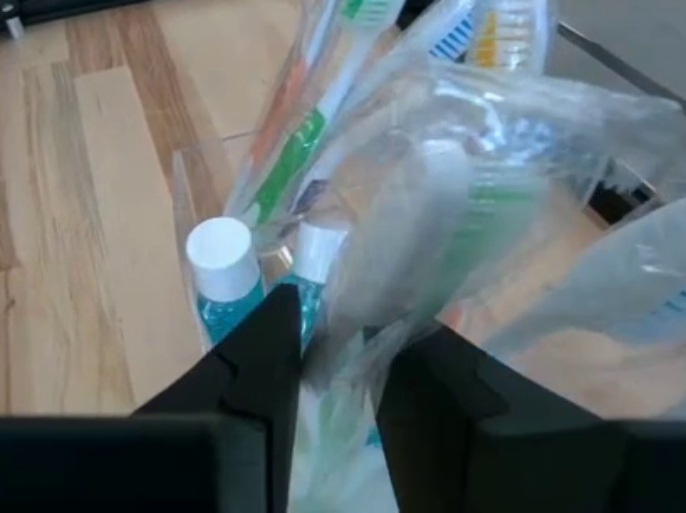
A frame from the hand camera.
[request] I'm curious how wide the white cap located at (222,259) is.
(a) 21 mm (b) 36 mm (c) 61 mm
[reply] a
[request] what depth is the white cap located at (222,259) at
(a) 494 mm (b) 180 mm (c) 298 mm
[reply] b
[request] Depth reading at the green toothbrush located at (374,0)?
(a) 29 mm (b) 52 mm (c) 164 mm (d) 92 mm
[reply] c
